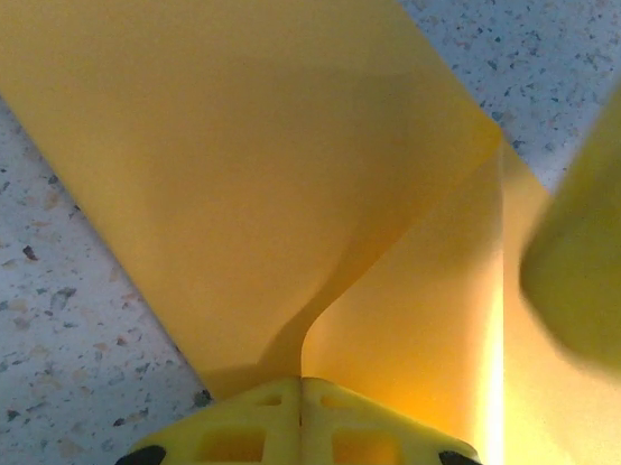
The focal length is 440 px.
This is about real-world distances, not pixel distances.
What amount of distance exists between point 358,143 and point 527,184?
4.8cm

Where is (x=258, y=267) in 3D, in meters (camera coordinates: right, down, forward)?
(-0.012, 0.008, 0.099)

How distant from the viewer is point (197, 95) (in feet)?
0.345

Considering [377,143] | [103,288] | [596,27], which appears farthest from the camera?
[596,27]

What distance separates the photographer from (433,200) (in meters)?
0.112

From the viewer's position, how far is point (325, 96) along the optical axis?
0.369ft

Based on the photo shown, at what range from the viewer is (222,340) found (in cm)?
9.4

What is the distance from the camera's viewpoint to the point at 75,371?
88 millimetres

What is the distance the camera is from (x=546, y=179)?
12.1 centimetres

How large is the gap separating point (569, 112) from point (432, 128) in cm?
4.5

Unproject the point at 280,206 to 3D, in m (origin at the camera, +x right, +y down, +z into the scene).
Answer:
(-0.007, -0.006, 0.103)

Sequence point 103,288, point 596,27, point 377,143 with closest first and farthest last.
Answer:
1. point 103,288
2. point 377,143
3. point 596,27

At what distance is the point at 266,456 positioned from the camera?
0.062 m

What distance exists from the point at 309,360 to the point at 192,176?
49 millimetres

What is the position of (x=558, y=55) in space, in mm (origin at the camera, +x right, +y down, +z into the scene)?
(74, -53, 132)

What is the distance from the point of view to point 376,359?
9.6 centimetres

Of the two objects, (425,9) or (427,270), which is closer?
(427,270)

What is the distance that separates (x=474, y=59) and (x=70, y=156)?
0.110 metres

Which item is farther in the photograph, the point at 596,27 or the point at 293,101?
the point at 596,27

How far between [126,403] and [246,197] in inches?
2.03

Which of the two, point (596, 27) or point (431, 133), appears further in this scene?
point (596, 27)

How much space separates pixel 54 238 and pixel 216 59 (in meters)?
0.057

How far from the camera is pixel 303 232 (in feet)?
0.338
